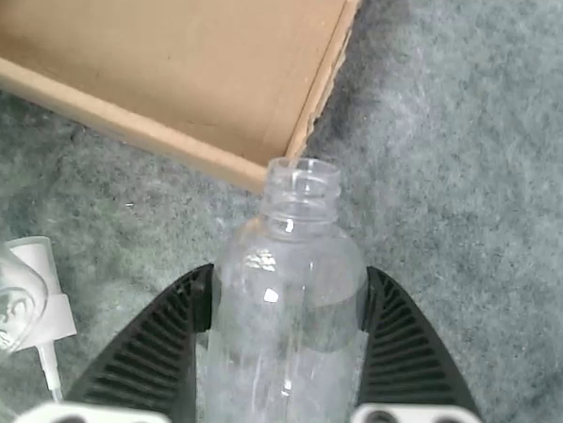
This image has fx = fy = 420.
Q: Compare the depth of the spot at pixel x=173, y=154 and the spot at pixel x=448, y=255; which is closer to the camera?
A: the spot at pixel x=173, y=154
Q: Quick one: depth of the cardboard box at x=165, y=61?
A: around 185 mm
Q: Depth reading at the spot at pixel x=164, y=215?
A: around 180 mm
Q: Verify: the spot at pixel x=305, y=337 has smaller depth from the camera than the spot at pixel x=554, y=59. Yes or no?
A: yes
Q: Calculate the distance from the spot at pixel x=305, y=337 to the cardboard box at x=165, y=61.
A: around 133 mm
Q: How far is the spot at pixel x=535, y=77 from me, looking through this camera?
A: around 191 mm
